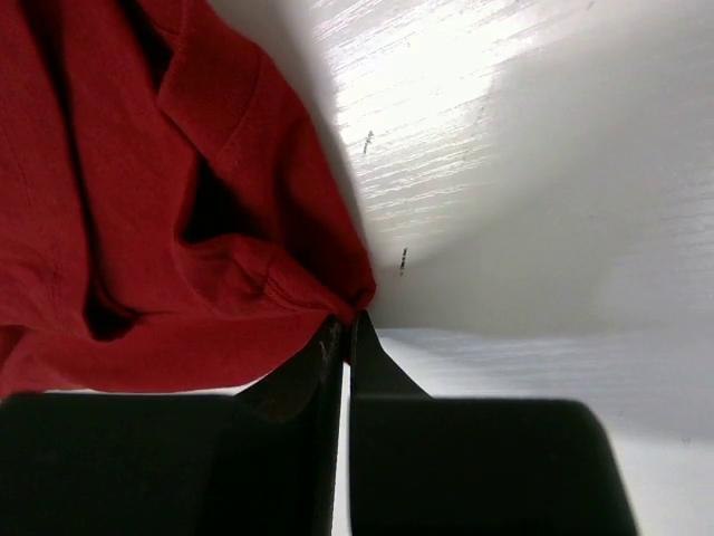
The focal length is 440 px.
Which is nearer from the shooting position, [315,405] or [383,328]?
[315,405]

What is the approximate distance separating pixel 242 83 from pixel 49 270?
13.2cm

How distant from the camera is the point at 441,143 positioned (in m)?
0.11

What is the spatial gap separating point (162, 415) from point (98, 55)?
133 millimetres

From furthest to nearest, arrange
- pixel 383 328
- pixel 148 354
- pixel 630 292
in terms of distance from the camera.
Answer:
1. pixel 148 354
2. pixel 383 328
3. pixel 630 292

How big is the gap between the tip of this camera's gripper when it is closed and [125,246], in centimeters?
8.8

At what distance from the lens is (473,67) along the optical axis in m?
0.10

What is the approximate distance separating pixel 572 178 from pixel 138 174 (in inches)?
5.10

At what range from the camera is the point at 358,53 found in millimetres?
106

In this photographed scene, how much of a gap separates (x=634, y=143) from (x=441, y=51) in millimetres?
46

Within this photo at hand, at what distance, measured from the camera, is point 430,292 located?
0.437 ft

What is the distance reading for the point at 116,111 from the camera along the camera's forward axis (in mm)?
134

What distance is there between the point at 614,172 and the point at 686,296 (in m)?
0.04

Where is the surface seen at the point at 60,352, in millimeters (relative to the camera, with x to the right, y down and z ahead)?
(-154, 44, 217)

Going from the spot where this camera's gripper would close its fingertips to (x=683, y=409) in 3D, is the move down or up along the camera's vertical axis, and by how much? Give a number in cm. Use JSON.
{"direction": "down", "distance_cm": 2.0}

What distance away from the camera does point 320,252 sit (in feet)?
0.45

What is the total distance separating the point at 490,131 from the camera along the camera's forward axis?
0.334 feet

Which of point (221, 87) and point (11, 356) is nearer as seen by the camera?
point (221, 87)

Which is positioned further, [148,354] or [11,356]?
[11,356]

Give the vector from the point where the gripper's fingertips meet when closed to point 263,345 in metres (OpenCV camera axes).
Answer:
(-0.031, 0.010, 0.009)

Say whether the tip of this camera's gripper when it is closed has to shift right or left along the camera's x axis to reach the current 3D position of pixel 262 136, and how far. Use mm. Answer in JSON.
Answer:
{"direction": "left", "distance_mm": 23}

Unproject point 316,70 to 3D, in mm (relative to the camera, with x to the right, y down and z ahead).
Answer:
(-13, -50, 113)

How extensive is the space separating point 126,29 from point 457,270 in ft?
0.37

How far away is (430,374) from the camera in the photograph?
15.1 centimetres

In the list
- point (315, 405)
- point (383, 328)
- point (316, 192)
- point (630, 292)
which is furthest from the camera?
point (383, 328)

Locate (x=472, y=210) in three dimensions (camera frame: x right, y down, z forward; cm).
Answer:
(2.7, -1.4, 11.4)

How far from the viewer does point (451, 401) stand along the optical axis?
3.4 centimetres
